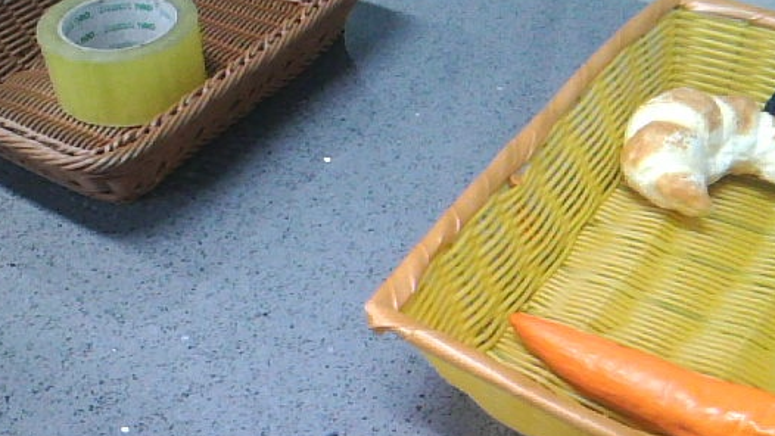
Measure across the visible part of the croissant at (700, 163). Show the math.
Real span ≈ 7.5 cm
Edges: (700, 92), (700, 214)
Span in the image = 214 − 92 = 122 px
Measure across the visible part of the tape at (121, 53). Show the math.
Real span ≈ 10.4 cm
Edges: (50, 73), (200, 38)
Span in the image = √((200 − 50)² + (73 − 38)²) = 154 px
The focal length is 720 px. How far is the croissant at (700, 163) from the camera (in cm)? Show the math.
Depth = focal length × real span ÷ span in the image = 720 × 7.5 ÷ 122 = 44.3 cm
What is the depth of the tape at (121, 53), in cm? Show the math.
Depth = focal length × real span ÷ span in the image = 720 × 10.4 ÷ 154 = 48.6 cm
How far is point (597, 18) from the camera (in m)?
0.622
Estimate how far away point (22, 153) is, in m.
0.415
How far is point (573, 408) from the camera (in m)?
0.270
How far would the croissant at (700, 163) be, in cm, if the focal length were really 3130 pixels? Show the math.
Depth = focal length × real span ÷ span in the image = 3130 × 7.5 ÷ 122 = 192.4 cm
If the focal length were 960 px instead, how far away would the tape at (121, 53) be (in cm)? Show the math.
Depth = focal length × real span ÷ span in the image = 960 × 10.4 ÷ 154 = 64.8 cm
